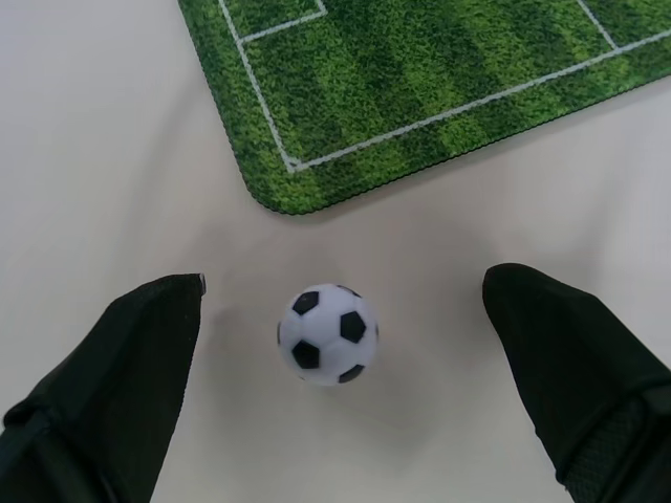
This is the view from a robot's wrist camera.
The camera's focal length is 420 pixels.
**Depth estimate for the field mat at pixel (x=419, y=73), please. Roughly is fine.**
122 mm or so.

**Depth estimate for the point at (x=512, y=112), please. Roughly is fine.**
119 mm or so.

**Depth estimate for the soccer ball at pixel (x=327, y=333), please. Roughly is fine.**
88 mm or so.

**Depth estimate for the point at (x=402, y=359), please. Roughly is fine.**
102 mm or so.

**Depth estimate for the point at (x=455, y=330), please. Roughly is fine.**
103 mm or so.

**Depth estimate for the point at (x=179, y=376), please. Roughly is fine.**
84 mm or so.

